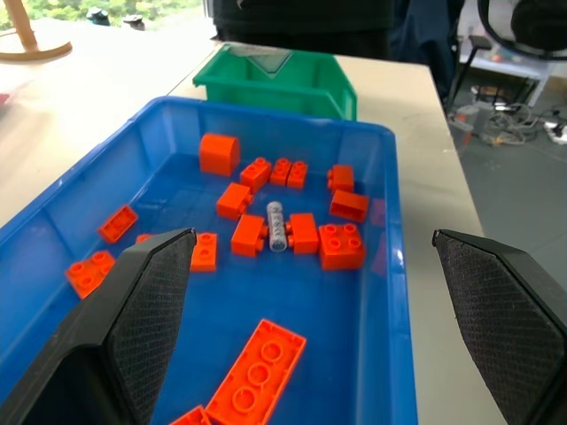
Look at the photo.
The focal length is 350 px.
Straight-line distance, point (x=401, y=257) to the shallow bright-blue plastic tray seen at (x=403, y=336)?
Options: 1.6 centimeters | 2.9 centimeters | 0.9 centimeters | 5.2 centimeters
5.2 centimeters
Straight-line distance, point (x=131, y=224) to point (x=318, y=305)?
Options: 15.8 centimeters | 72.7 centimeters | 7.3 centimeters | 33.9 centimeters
15.8 centimeters
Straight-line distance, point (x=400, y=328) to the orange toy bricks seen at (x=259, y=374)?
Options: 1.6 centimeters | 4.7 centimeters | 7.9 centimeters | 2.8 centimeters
7.9 centimeters
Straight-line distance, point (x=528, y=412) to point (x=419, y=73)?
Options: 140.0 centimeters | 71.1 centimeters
71.1 centimeters
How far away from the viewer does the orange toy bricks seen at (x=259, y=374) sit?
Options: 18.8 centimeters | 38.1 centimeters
18.8 centimeters
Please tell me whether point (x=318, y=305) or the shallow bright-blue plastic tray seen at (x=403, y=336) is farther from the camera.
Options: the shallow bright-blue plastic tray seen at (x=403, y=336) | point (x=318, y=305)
point (x=318, y=305)
